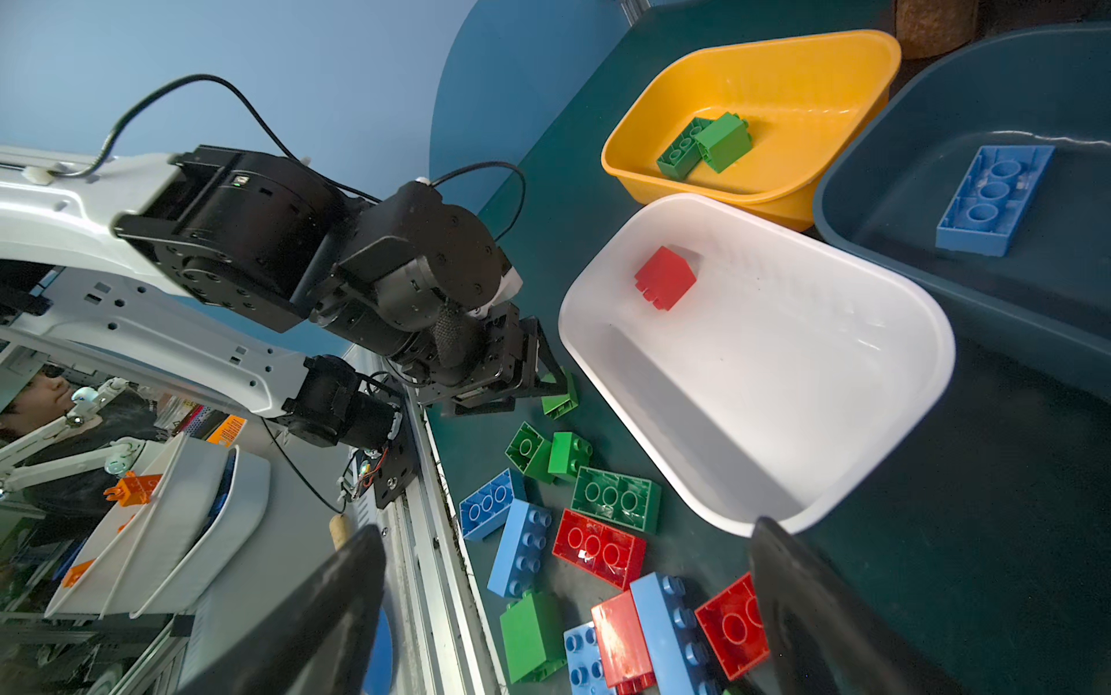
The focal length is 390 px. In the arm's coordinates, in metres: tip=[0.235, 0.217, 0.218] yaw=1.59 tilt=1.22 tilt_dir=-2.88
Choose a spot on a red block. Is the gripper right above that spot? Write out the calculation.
Red block: at (731, 621)
Where the gripper would land: (744, 602)
Offset right in the image ~ -0.009 m
Offset up in the image ~ -0.008 m
Image right, in the arm's axes = (cos(yaw), sin(yaw)) = (cos(1.59), sin(1.59)) = (-0.019, 1.000)
Image up, in the arm's axes = (-sin(yaw), cos(yaw)) = (-1.000, -0.019)
Move = offset right * image right + offset up * image up = -0.009 * (-0.019, 1.000) + (-0.008) * (-1.000, -0.019) = (0.008, -0.009) m
Target = tip + move = (0.235, 0.217) + (0.008, -0.009) = (0.243, 0.208) m
Distance to move = sqrt(0.008**2 + (-0.009)**2) = 0.012 m
Lined up (within 0.02 m)? 0.012 < 0.02, so yes
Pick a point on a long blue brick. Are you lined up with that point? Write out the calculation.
Long blue brick: at (669, 624)
Where the gripper would land: (744, 602)
Offset right in the image ~ -0.040 m
Offset up in the image ~ -0.008 m
Image right, in the arm's axes = (cos(yaw), sin(yaw)) = (cos(1.59), sin(1.59)) = (-0.019, 1.000)
Image up, in the arm's axes = (-sin(yaw), cos(yaw)) = (-1.000, -0.019)
Move = offset right * image right + offset up * image up = -0.040 * (-0.019, 1.000) + (-0.008) * (-1.000, -0.019) = (0.009, -0.040) m
Target = tip + move = (0.235, 0.217) + (0.009, -0.040) = (0.244, 0.177) m
Distance to move = sqrt(0.009**2 + (-0.040)**2) = 0.041 m
Lined up (within 0.02 m)? 0.041 >= 0.02, so no
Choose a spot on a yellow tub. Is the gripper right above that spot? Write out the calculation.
Yellow tub: at (804, 88)
Where the gripper would land: (744, 602)
Offset right in the image ~ 0.166 m
Offset up in the image ~ 0.364 m
Image right, in the arm's axes = (cos(yaw), sin(yaw)) = (cos(1.59), sin(1.59)) = (-0.019, 1.000)
Image up, in the arm's axes = (-sin(yaw), cos(yaw)) = (-1.000, -0.019)
Move = offset right * image right + offset up * image up = 0.166 * (-0.019, 1.000) + 0.364 * (-1.000, -0.019) = (-0.367, 0.159) m
Target = tip + move = (0.235, 0.217) + (-0.367, 0.159) = (-0.132, 0.376) m
Distance to move = sqrt((-0.367)**2 + 0.159**2) = 0.400 m
Lined up (within 0.02 m)? 0.400 >= 0.02, so no
